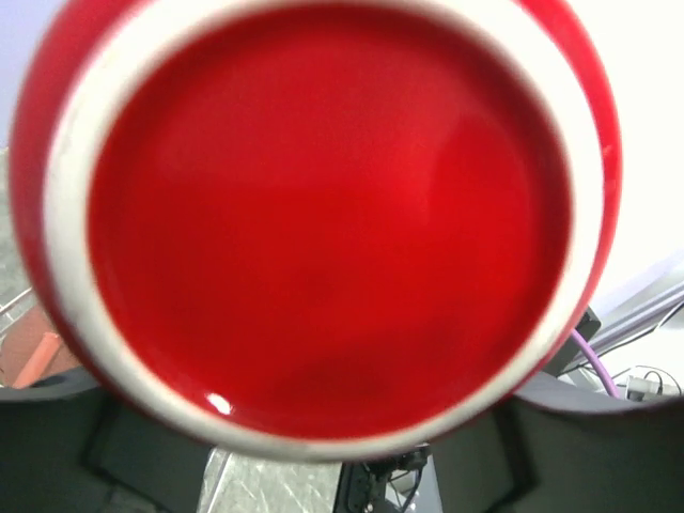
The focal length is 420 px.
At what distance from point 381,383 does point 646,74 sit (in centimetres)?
79.9

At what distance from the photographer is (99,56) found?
4.6 centimetres

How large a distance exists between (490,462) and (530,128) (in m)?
0.054

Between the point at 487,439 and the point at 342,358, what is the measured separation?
0.031 metres

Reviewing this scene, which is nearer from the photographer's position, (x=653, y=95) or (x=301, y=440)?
(x=301, y=440)

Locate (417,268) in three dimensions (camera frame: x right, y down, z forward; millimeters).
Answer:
(11, 1, 60)

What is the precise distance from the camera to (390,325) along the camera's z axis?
0.063m

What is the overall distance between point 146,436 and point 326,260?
54 mm

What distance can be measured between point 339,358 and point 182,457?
0.196 ft

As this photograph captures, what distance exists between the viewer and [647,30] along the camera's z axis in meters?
0.611

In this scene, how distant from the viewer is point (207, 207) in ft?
0.179

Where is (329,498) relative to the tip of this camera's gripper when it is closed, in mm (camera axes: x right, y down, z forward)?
(-10, 336, 464)

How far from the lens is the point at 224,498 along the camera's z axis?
1.690ft

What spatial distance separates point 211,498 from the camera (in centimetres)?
50.5

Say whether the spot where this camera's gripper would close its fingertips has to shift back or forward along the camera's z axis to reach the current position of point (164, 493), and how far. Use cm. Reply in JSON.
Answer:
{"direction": "back", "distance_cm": 6.1}

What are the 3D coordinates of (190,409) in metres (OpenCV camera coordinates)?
(-0.022, 0.022, 0.061)

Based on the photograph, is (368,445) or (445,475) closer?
(368,445)

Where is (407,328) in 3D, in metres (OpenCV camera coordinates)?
(0.010, 0.010, 0.063)

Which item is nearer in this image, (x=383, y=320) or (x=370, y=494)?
(x=383, y=320)

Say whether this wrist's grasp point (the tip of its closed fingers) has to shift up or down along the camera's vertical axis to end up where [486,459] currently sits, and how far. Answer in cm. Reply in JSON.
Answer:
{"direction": "down", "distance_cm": 1.7}

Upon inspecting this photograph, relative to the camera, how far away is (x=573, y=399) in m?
0.065

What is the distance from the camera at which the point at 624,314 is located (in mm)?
797

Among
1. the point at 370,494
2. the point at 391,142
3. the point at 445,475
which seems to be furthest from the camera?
the point at 370,494

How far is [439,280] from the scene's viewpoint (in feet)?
0.201

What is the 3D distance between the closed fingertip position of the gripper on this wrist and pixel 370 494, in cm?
60.9

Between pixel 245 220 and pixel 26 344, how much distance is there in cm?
41.4

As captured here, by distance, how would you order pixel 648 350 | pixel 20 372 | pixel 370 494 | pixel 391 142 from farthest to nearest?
1. pixel 648 350
2. pixel 370 494
3. pixel 20 372
4. pixel 391 142
